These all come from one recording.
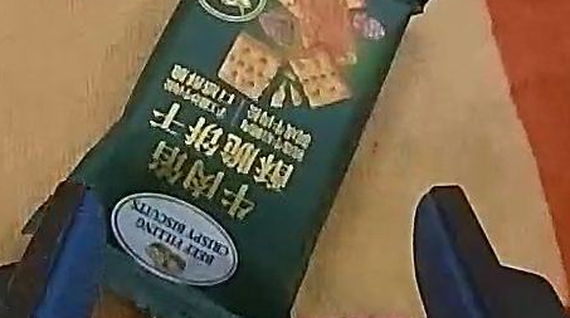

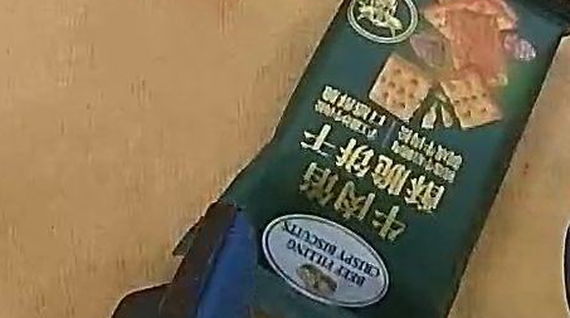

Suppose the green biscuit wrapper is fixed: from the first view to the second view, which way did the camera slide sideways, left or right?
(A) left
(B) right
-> (A)
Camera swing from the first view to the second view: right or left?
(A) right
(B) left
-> (B)
